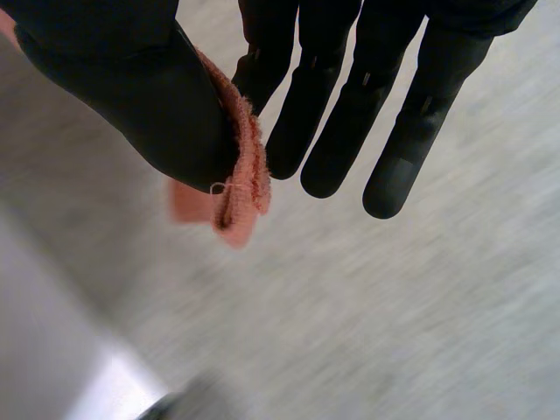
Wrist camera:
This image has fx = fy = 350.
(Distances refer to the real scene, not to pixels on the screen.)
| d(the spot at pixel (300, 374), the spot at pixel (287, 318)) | 9.3 cm |
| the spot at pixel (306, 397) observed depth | 53.3 cm |
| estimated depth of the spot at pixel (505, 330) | 54.0 cm |
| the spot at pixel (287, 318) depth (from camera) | 52.7 cm |
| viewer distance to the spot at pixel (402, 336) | 53.5 cm |
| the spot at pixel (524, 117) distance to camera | 52.8 cm |
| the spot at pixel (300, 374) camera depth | 53.1 cm |
